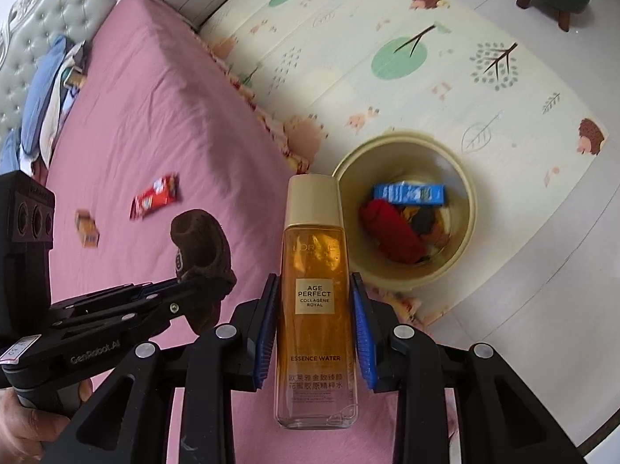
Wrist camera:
Now determine: the pink bed at (173, 129) or the amber bottle at (314, 296), which is farther from the camera? Format: JSON
Answer:
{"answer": "pink bed"}
Give me the range from the camera to the patterned floor mat at (402, 49). (Unit: inches) Format: JSON
Answer:
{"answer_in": 28.7}
Which one's nearer, the red wrapper at (155, 199) or the small orange box at (87, 228)? Format: JSON
Answer:
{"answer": "red wrapper"}
What's the camera depth reading for the bin at (468, 191)? (Unit: inches) Format: JSON
Answer:
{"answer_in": 15.7}
Quick one: is the amber bottle at (314, 296) under 3 in wide? Format: JSON
Answer:
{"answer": true}
